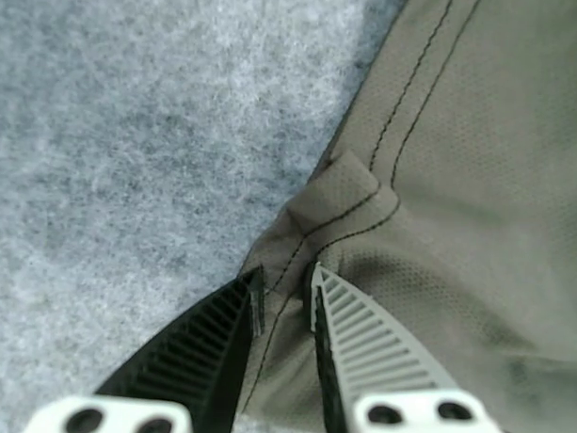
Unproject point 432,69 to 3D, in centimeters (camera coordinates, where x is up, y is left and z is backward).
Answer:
(3.8, -3.7, -11.0)

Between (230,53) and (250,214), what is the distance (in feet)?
0.14

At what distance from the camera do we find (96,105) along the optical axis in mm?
108

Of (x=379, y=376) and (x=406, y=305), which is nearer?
(x=379, y=376)

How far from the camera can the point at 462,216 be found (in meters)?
0.12

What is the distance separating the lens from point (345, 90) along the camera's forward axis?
0.11 metres

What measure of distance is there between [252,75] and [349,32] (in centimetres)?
2.6

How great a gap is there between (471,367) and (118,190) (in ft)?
0.39

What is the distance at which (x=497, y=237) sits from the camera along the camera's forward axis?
0.13 meters

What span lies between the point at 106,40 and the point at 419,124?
81 mm

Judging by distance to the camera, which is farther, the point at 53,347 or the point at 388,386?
the point at 53,347

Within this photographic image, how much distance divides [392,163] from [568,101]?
5.0 cm

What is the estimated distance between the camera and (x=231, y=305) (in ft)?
0.36

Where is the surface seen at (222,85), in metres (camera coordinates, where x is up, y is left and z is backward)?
(0.033, 0.017, -0.108)

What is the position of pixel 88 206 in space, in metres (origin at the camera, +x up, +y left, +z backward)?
(0.003, 0.054, -0.114)

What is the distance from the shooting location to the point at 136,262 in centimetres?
11.9

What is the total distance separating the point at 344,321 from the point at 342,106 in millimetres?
54

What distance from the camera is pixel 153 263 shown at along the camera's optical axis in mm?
120

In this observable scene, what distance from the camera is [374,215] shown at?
118mm

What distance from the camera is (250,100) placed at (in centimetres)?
10.9
